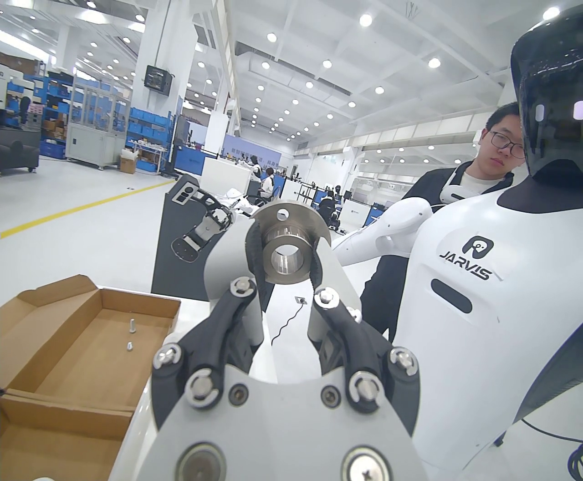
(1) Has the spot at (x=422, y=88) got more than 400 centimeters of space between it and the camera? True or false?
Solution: True.
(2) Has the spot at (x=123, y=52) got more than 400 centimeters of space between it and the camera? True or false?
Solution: True.
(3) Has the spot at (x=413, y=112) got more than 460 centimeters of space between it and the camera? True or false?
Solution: True.
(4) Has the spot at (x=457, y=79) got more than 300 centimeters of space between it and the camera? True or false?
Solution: True.
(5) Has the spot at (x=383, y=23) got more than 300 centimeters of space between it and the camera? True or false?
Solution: True.
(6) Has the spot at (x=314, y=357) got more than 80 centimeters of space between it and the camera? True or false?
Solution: True.
